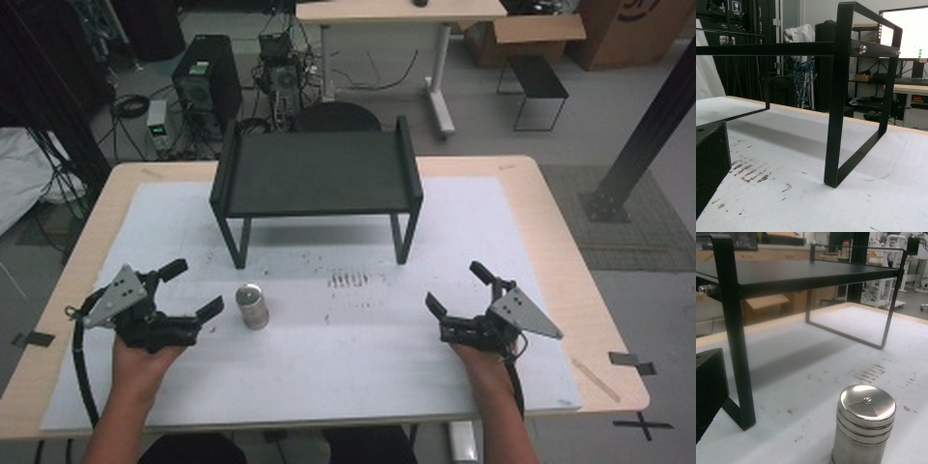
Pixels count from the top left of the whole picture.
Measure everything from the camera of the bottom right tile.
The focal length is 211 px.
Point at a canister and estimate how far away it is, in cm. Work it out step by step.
Position in the image: (863, 430)
Endpoints: (836, 422), (891, 429)
Size in pixels = √((891 - 836)² + (429 - 422)²) = 55 px
Actual size ≈ 3.8 cm
Depth = focal length × actual size / size in pixels = 211 × 3.8 / 55 = 14.6 cm
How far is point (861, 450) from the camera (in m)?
0.148
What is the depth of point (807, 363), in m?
0.351
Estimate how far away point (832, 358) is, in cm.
37.4
